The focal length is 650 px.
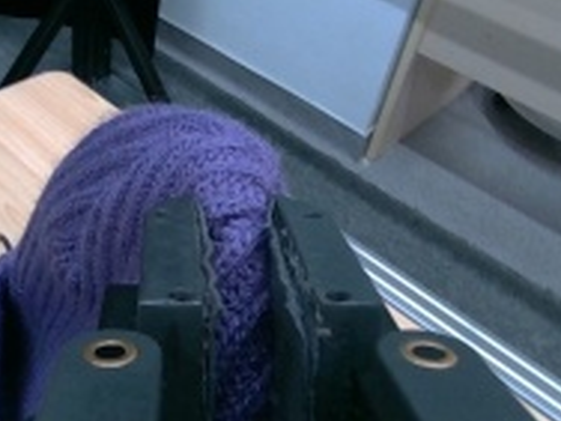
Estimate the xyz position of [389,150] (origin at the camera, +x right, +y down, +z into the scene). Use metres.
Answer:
(0.273, -0.155, 1.745)

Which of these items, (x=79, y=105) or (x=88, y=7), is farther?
(x=88, y=7)

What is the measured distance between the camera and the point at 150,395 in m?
0.061

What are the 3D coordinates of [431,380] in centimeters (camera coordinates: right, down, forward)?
(1.5, 1.7, 6.8)

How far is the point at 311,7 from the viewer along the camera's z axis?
1579 mm

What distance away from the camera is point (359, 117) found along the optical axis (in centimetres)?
165.1

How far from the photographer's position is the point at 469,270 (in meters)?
1.482

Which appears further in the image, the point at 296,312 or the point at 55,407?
the point at 296,312

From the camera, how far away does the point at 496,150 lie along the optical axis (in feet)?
6.016

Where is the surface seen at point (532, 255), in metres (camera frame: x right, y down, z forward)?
(0.555, 0.100, 1.558)

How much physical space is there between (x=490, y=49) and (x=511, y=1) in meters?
0.103

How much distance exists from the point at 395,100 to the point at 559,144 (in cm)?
59.2

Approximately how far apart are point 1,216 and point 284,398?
534mm

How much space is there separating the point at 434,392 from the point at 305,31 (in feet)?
5.316

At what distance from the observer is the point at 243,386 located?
0.094 meters

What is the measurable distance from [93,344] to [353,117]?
162.1cm

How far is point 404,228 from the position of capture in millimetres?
1543

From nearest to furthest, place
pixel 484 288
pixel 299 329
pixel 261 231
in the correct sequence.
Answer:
pixel 299 329 < pixel 261 231 < pixel 484 288

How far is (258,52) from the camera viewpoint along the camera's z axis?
1738 millimetres

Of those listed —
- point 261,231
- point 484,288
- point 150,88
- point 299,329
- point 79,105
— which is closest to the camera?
point 299,329

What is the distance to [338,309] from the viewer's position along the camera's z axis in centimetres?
7.8

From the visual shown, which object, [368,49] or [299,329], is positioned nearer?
[299,329]

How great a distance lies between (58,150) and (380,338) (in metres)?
0.612
